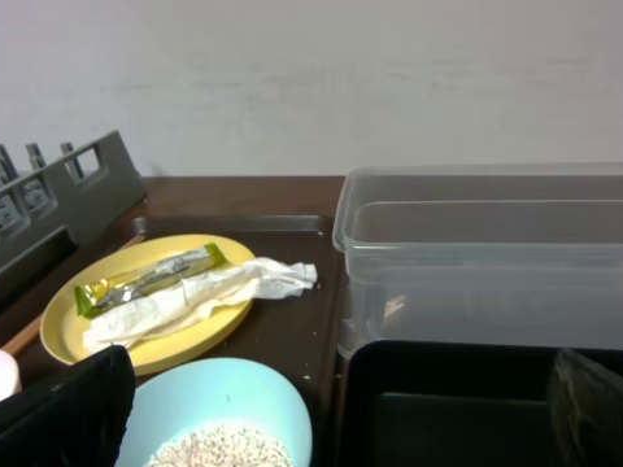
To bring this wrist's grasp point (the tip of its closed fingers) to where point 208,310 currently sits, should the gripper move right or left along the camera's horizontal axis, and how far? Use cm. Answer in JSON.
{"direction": "left", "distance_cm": 9.2}

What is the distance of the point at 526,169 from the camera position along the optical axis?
1.181 feet

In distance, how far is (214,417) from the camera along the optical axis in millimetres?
278

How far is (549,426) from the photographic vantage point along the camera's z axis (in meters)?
0.254

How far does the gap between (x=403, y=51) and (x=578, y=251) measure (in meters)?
0.375

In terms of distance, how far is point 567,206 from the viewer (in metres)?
0.358

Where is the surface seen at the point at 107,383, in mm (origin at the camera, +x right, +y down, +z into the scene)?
(-42, 31, 89)

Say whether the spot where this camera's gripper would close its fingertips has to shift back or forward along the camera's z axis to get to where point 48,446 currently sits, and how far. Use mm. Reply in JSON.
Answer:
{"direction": "back", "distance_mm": 22}

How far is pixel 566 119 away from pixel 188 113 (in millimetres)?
524

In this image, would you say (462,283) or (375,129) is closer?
(462,283)

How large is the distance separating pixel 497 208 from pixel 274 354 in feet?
0.759

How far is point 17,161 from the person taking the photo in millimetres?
735

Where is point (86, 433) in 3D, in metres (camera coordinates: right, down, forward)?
(-0.043, 0.039, 0.084)

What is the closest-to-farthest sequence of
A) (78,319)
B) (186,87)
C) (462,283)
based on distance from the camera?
1. (462,283)
2. (78,319)
3. (186,87)

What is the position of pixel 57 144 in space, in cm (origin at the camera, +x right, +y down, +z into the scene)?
(-41.1, -14.5, 70.3)

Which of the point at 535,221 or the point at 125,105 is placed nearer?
the point at 535,221

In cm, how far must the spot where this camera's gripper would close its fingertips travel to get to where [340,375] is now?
22.2

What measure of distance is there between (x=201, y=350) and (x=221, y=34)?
0.428m

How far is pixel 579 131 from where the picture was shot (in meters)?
0.530

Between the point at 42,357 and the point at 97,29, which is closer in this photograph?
the point at 42,357

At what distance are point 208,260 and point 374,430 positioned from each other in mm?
237

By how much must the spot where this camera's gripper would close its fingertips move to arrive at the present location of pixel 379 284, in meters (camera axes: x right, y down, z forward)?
(0.041, 0.000, 0.190)

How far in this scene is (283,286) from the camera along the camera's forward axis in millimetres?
375

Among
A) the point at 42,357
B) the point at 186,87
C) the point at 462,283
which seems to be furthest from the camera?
the point at 186,87

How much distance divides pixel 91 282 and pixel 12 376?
0.150m

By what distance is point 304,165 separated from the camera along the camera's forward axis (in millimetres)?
635

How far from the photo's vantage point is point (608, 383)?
0.073 metres
